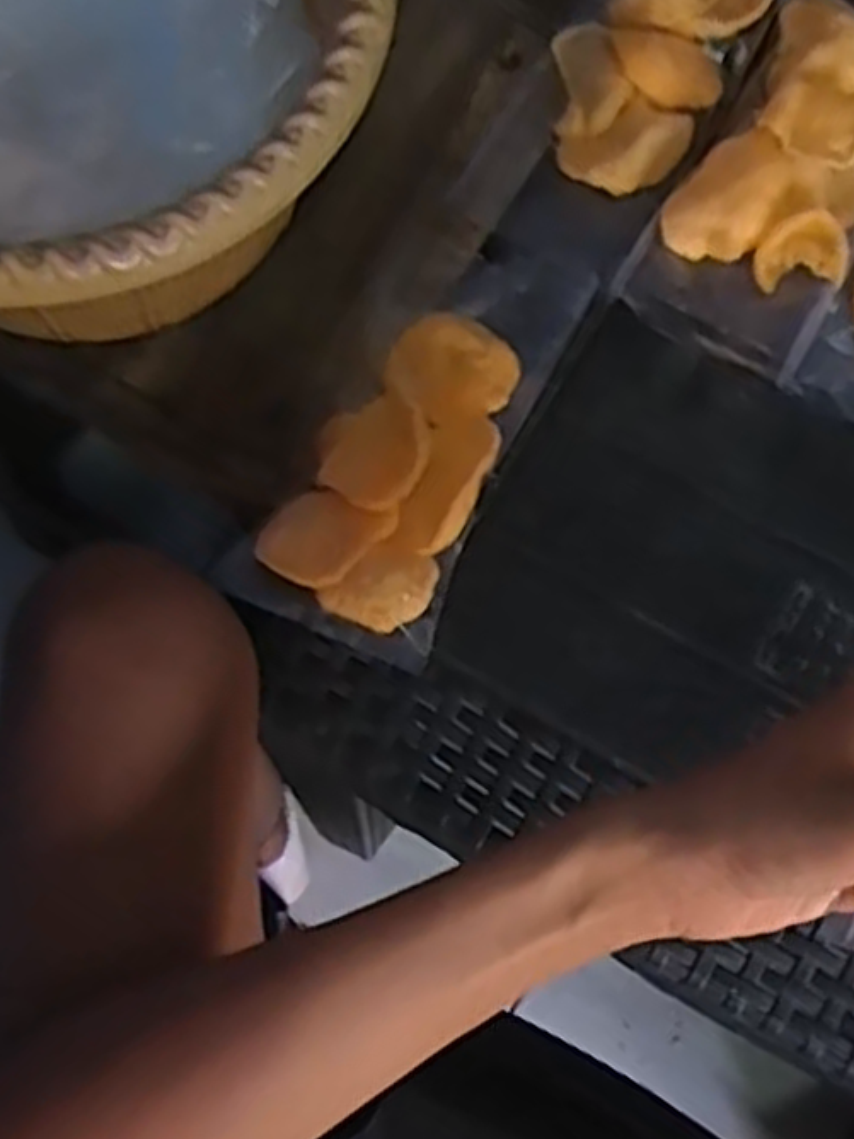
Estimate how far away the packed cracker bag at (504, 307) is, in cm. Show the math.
Edge pixels: (502, 239), (317, 632)
Physical size ≈ 19.1 cm
Size in the image = √((502 - 317)² + (632 - 239)²) = 434 px
Focal length ≈ 1170 px
Distance from the camera = focal length × physical size / size in the image = 1170 × 19.1 / 434 = 51.5 cm
